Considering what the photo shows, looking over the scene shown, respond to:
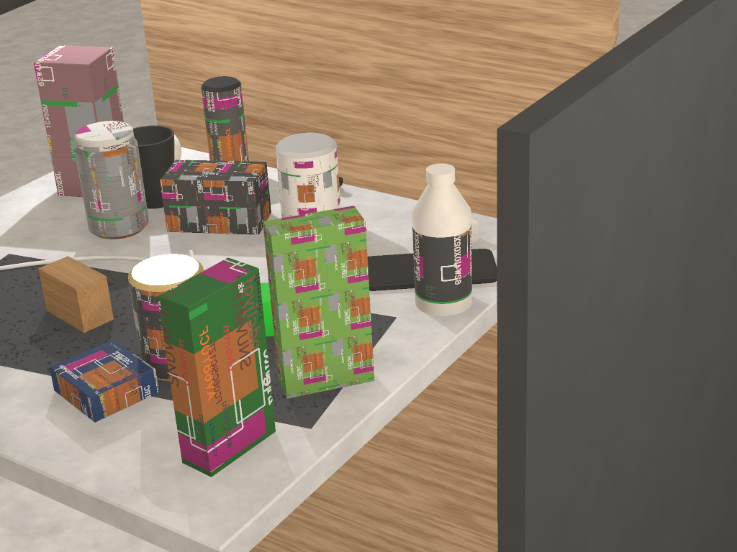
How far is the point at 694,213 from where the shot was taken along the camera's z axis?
0.949 m

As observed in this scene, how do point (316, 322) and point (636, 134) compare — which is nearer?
point (636, 134)

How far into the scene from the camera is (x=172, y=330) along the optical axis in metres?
1.049

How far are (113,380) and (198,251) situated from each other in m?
0.332

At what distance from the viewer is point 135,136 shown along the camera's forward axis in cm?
162.5

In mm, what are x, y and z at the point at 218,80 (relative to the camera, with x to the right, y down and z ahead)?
(-199, -259, 1647)

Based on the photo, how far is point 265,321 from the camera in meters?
1.305

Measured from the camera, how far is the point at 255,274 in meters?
1.079

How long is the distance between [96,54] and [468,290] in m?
0.606

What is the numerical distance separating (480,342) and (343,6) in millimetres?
500

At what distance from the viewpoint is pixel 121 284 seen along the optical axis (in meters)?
1.436

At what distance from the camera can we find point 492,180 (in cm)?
161.6

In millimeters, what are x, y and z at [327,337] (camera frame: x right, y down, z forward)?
(-39, 59, 1190)

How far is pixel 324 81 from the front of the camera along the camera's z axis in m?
1.703

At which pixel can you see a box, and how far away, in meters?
[104,380], 1.200 meters

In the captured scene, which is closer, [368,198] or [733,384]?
[733,384]

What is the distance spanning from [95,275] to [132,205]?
206 mm

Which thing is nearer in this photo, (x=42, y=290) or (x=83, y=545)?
(x=42, y=290)
